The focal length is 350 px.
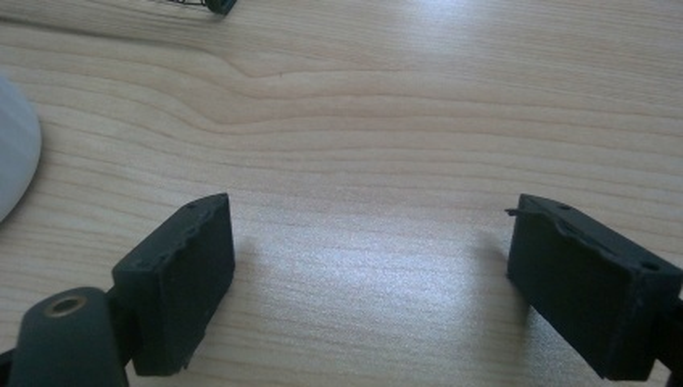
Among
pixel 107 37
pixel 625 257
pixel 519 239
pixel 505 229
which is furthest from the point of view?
pixel 107 37

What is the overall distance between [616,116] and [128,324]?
0.166 m

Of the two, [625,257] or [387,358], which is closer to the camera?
[625,257]

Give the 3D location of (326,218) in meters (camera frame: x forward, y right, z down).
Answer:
(0.111, -0.004, 0.008)

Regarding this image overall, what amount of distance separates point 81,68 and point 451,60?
15.2cm

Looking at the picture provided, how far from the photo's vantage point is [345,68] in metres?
0.142

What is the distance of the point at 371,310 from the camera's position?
97 mm

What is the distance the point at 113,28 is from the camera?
0.504ft

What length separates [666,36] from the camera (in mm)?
151

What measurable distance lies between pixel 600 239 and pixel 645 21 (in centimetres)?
15.2

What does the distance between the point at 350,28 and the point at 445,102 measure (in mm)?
56

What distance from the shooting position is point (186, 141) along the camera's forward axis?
12.4cm

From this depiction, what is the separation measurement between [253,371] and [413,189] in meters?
0.071

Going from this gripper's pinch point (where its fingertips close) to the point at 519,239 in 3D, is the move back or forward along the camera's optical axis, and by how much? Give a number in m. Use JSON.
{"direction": "back", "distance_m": 0.027}

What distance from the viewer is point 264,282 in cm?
10.1

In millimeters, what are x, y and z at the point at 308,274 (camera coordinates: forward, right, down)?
(102, -9, 23)

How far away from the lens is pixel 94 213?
0.111 metres

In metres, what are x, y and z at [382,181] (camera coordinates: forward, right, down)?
(0.117, 0.014, -0.004)

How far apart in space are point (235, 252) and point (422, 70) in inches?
3.97

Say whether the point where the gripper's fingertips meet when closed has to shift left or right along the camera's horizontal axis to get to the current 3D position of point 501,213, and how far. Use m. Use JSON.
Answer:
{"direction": "right", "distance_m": 0.043}

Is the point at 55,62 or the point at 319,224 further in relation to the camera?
the point at 55,62

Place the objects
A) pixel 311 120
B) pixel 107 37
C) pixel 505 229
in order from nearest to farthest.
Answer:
pixel 505 229, pixel 311 120, pixel 107 37

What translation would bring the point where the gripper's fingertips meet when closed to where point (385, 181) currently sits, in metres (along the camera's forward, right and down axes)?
(0.005, 0.006, -0.013)

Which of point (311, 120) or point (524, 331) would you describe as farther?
point (311, 120)

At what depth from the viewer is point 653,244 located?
10.7cm

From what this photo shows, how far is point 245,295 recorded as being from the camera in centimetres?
9.9

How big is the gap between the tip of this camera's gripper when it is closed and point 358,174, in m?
0.016
